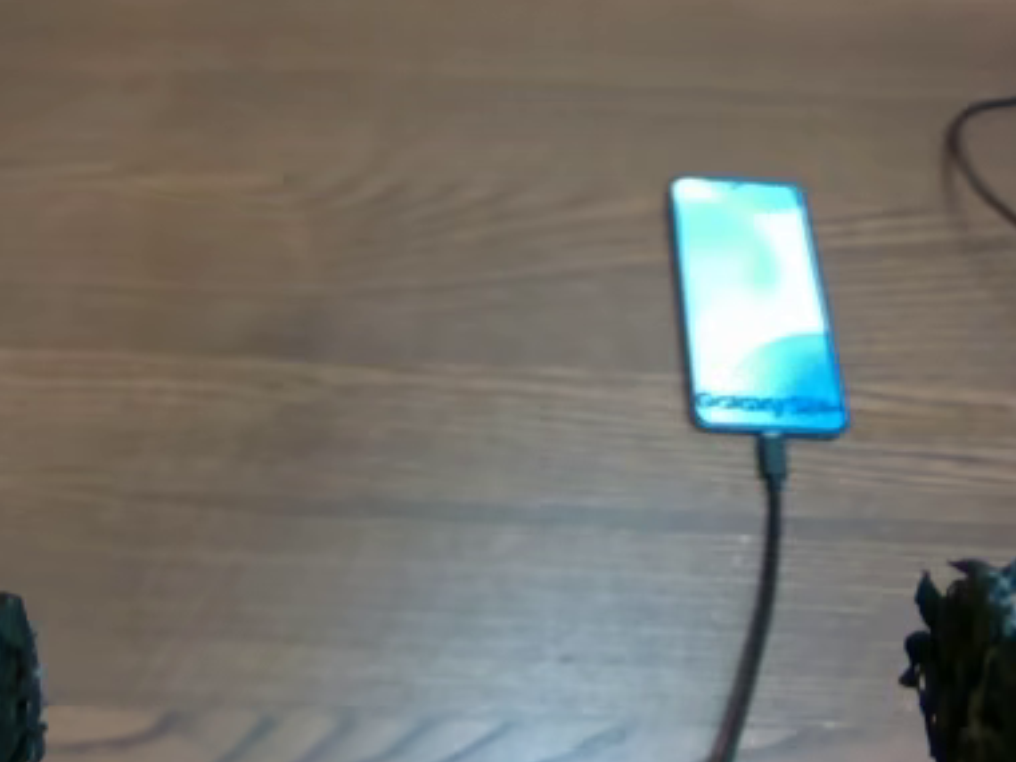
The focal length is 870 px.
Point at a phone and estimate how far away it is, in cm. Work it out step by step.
Pixel: (755, 308)
Opposite edges: (682, 314), (825, 300)
Size in pixels = √((825 - 682)² + (314 - 300)²) = 144 px
Physical size ≈ 7.9 cm
Distance from the camera = focal length · physical size / size in pixels = 870 · 7.9 / 144 = 47.7 cm
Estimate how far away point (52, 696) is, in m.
0.341
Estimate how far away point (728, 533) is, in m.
0.393
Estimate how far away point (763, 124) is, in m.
0.537
